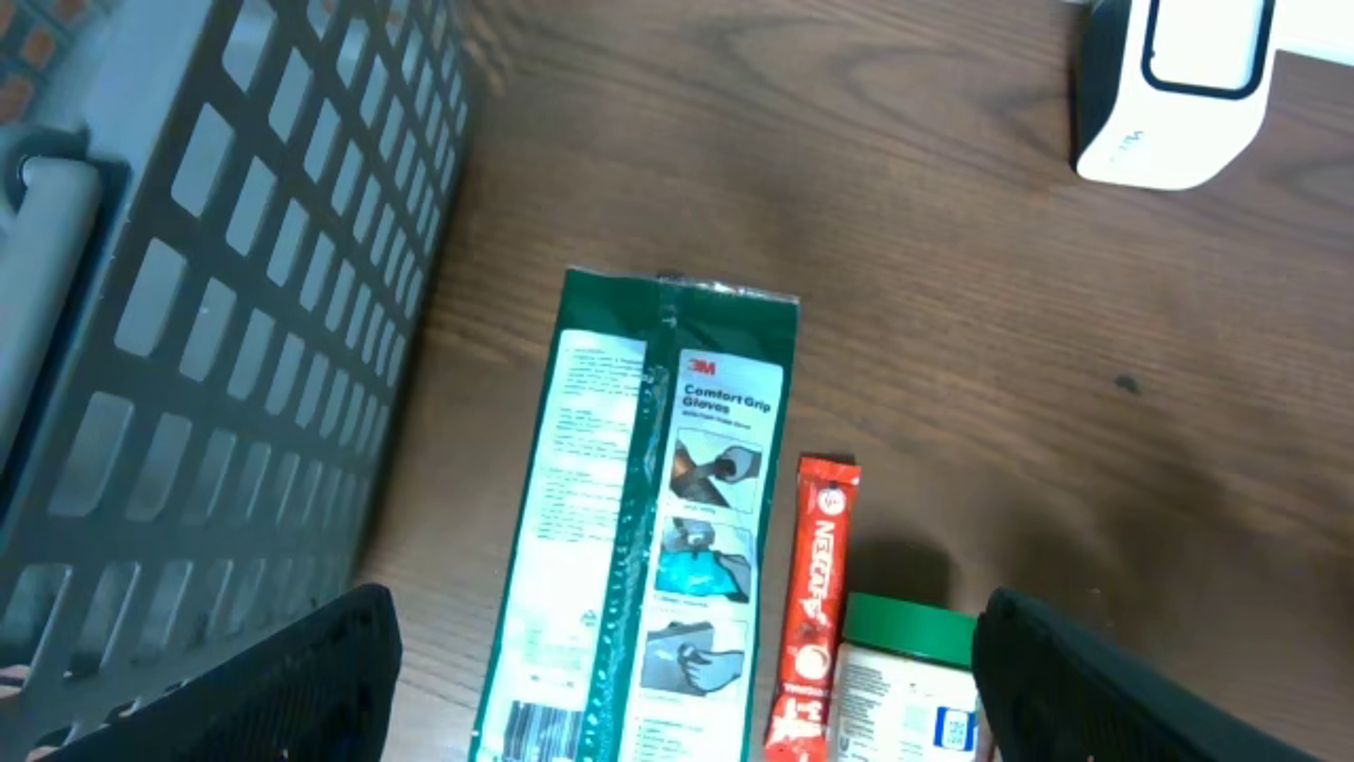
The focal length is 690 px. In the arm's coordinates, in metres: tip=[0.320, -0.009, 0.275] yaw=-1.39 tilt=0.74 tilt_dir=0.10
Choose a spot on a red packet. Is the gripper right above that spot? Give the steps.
Red packet: pixel (830, 479)
Where the gripper would land: (637, 592)
Offset right in the picture ≈ 0.105 m
Offset up in the picture ≈ 0.060 m
Picture right, in the arm's axes = (cos(yaw), sin(yaw)) = (cos(-1.39), sin(-1.39)) = (0.180, -0.984)
Picture up, in the arm's axes = (-sin(yaw), cos(yaw)) = (0.984, 0.180)
Move = offset right × picture right + offset up × picture up = 0.105 × (0.180, -0.984) + 0.060 × (0.984, 0.180) = (0.078, -0.093) m
Target = tip + move = (0.320, -0.009) + (0.078, -0.093) = (0.398, -0.102) m
Length of the move = √(0.078² + (-0.093)²) = 0.121 m
Lined up (within 0.02 m)? 0.121 ≥ 0.02, so no
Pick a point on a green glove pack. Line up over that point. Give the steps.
Green glove pack: pixel (618, 680)
Where the gripper would land: (637, 592)
Offset right in the picture ≈ -0.008 m
Offset up in the picture ≈ -0.042 m
Picture right, in the arm's axes = (cos(yaw), sin(yaw)) = (cos(-1.39), sin(-1.39)) = (0.180, -0.984)
Picture up, in the arm's axes = (-sin(yaw), cos(yaw)) = (0.984, 0.180)
Move = offset right × picture right + offset up × picture up = -0.008 × (0.180, -0.984) + (-0.042) × (0.984, 0.180) = (-0.043, 0.000) m
Target = tip + move = (0.320, -0.009) + (-0.043, 0.000) = (0.277, -0.009) m
Length of the move = √((-0.043)² + 0.000²) = 0.043 m
Lined up before the move (within 0.02 m)? 0.043 ≥ 0.02, so no
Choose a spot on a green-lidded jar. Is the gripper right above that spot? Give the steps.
Green-lidded jar: pixel (904, 691)
Where the gripper would land: (637, 592)
Offset right in the picture ≈ 0.118 m
Offset up in the picture ≈ -0.041 m
Picture right, in the arm's axes = (cos(yaw), sin(yaw)) = (cos(-1.39), sin(-1.39)) = (0.180, -0.984)
Picture up, in the arm's axes = (-sin(yaw), cos(yaw)) = (0.984, 0.180)
Move = offset right × picture right + offset up × picture up = 0.118 × (0.180, -0.984) + (-0.041) × (0.984, 0.180) = (-0.019, -0.123) m
Target = tip + move = (0.320, -0.009) + (-0.019, -0.123) = (0.301, -0.132) m
Length of the move = √((-0.019)² + (-0.123)²) = 0.124 m
Lined up (within 0.02 m)? 0.124 ≥ 0.02, so no
